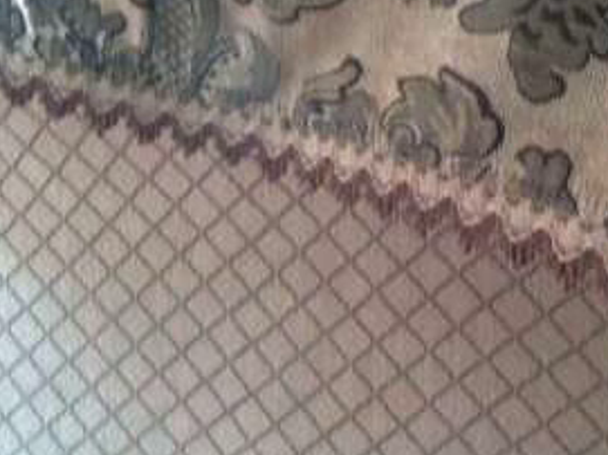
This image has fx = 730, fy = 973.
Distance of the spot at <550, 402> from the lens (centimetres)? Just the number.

50.5

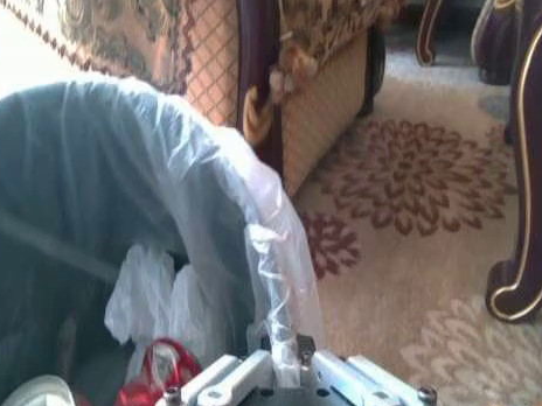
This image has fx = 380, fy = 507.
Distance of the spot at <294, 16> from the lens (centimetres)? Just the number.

73.5

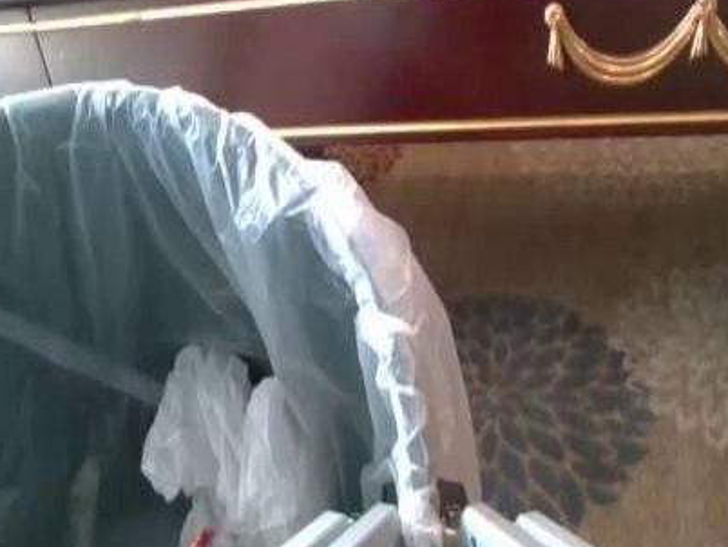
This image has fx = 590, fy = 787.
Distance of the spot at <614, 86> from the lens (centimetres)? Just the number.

47.9

